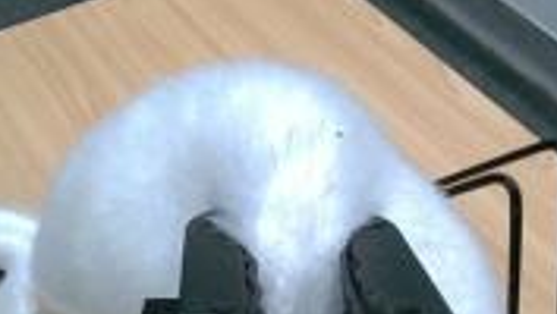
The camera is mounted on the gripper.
Q: Am I right that the spot at (x=492, y=51) is closer to the camera than the spot at (x=89, y=58), or not? (Y/N)
A: N
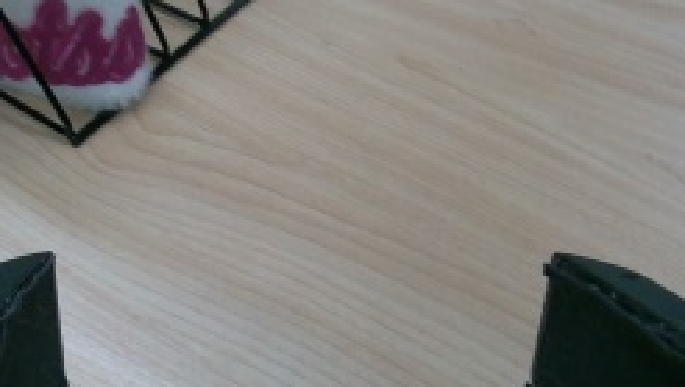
Q: Am I right that the spot at (x=310, y=59) is closer to the camera than the hat at pixel (x=40, y=15), or not? (Y/N)
A: N
